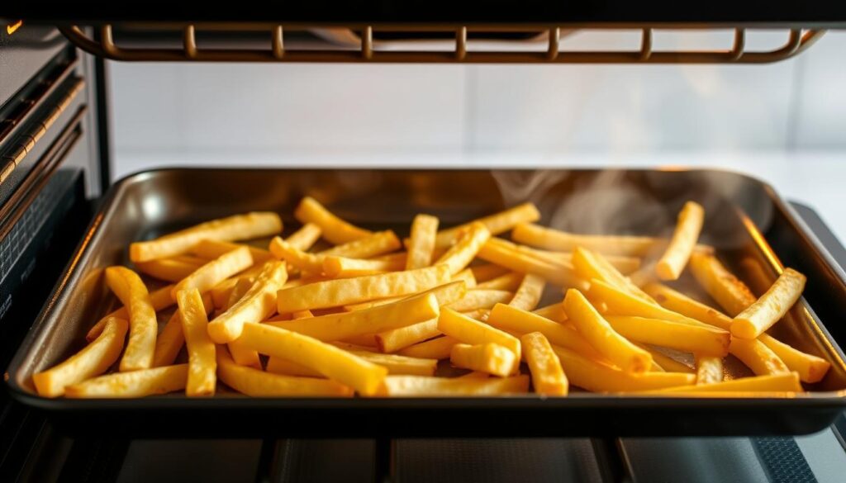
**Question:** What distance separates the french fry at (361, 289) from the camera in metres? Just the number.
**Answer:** 0.803

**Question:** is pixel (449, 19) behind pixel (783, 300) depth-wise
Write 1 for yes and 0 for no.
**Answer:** 0

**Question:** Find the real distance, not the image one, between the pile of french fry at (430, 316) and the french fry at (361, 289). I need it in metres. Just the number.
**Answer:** 0.060

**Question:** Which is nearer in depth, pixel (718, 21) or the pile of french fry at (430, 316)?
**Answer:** pixel (718, 21)

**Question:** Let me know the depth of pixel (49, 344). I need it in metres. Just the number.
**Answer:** 0.769

